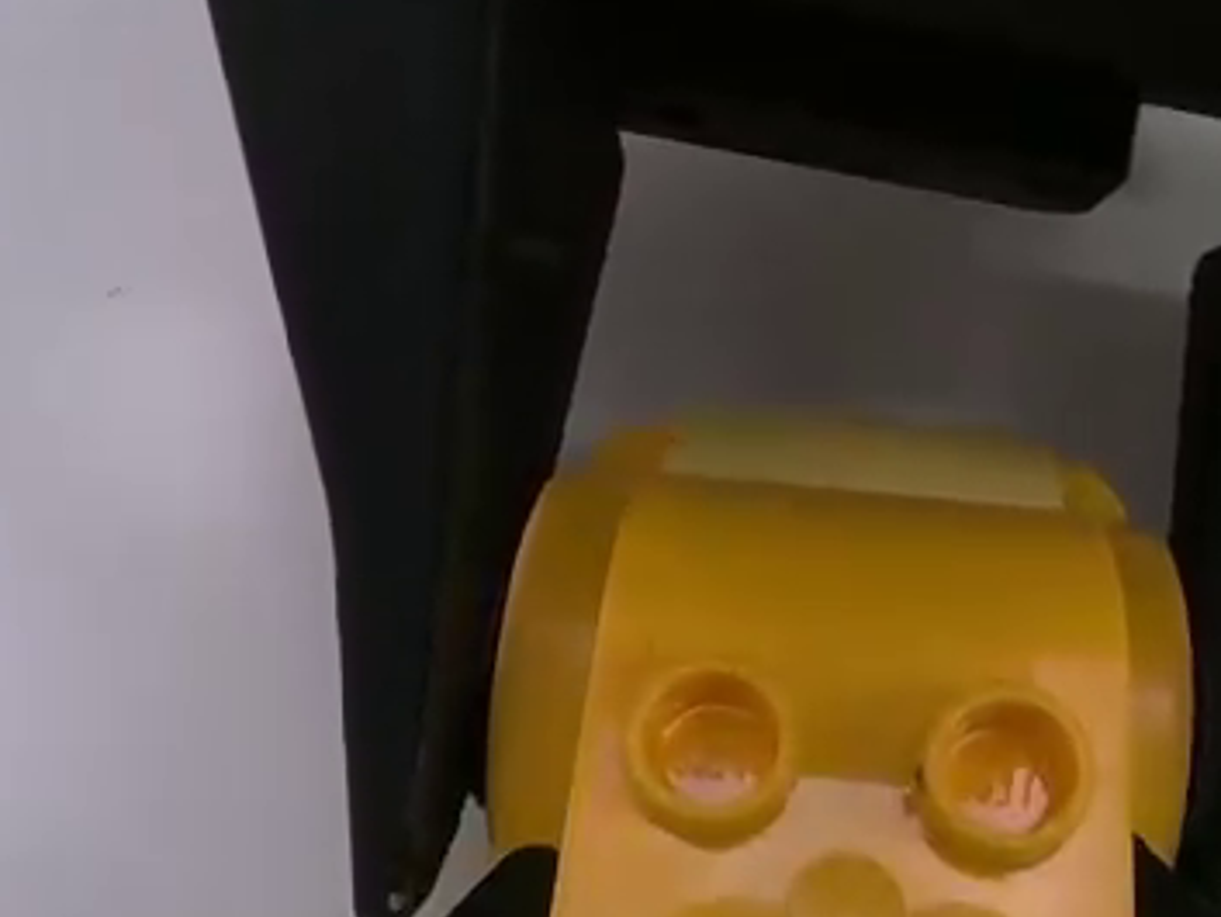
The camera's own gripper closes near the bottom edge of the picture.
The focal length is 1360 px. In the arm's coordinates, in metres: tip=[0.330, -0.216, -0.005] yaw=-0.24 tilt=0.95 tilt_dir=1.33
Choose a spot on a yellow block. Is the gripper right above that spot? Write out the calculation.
Yellow block: at (845, 724)
Going straight down, the gripper lands at: (821, 915)
Offset right in the picture ≈ 0.002 m
Offset up in the picture ≈ 0.008 m
Picture right, in the arm's axes = (cos(yaw), sin(yaw)) = (cos(-0.24), sin(-0.24)) = (0.971, -0.238)
Picture up, in the arm's axes = (-sin(yaw), cos(yaw)) = (0.238, 0.971)
Move = offset right × picture right + offset up × picture up = 0.002 × (0.971, -0.238) + 0.008 × (0.238, 0.971) = (0.004, 0.007) m
Target = tip + move = (0.330, -0.216) + (0.004, 0.007) = (0.334, -0.209) m
Distance to move = √(0.004² + 0.007²) = 0.008 m
Lined up (within 0.02 m)? 0.008 < 0.02, so yes
